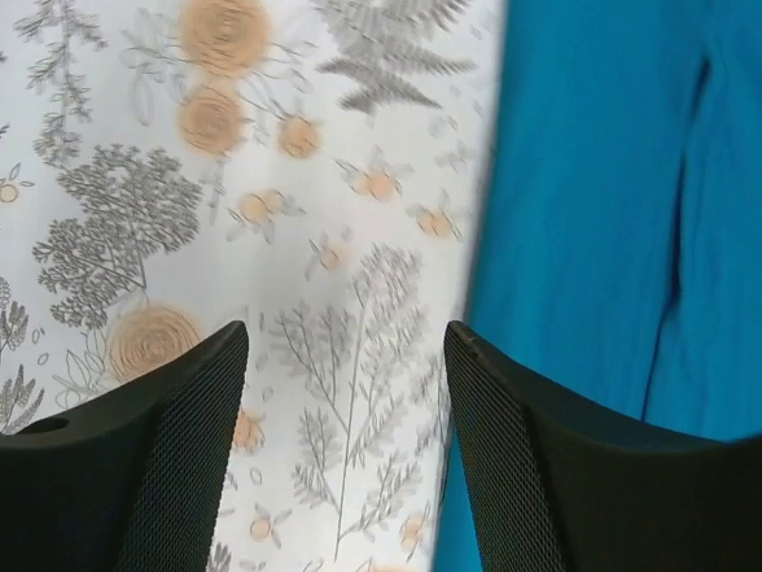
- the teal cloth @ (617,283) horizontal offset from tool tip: Right: 142 mm
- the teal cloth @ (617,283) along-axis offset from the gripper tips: 83 mm
